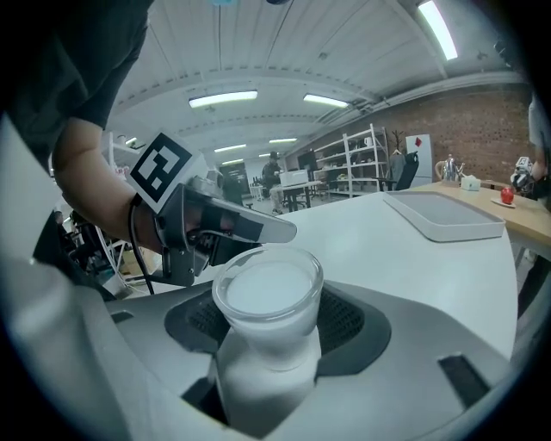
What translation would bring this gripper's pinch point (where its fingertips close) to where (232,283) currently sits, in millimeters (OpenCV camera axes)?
(-29, 3, -7)

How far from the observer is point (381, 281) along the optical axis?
0.450ft

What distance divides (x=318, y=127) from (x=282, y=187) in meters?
3.84

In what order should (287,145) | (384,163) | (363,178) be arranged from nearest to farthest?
(384,163) → (363,178) → (287,145)

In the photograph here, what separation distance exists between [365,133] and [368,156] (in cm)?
71.8

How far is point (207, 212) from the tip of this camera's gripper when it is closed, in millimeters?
90

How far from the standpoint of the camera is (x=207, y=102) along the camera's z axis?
5.398ft

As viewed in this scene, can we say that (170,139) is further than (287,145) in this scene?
No

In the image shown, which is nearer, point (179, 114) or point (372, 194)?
point (372, 194)

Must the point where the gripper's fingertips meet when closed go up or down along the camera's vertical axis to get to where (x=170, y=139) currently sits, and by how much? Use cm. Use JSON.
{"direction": "up", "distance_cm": 14.6}

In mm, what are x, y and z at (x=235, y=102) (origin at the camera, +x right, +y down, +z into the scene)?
(-901, -2559, 2298)

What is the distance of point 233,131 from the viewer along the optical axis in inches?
149.83

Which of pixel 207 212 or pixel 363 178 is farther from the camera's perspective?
pixel 363 178

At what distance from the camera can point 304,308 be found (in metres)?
0.10

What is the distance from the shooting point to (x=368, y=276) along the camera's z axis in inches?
6.02

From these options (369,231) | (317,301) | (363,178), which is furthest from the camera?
(363,178)

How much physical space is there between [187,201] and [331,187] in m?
4.39

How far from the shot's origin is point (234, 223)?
0.13m

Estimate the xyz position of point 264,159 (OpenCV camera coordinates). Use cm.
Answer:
(-50.0, -262.1, 566.3)

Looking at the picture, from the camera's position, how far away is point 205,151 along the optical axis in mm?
4775

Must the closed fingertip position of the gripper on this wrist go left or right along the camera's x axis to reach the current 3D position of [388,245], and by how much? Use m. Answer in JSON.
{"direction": "right", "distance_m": 0.220}

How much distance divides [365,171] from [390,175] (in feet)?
3.52

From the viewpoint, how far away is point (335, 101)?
2.10 m

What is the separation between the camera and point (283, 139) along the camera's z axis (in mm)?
4729

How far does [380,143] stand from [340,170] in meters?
1.59

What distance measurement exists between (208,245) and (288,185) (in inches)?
88.09

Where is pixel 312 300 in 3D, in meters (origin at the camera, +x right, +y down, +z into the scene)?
(0.031, 0.070, 0.097)
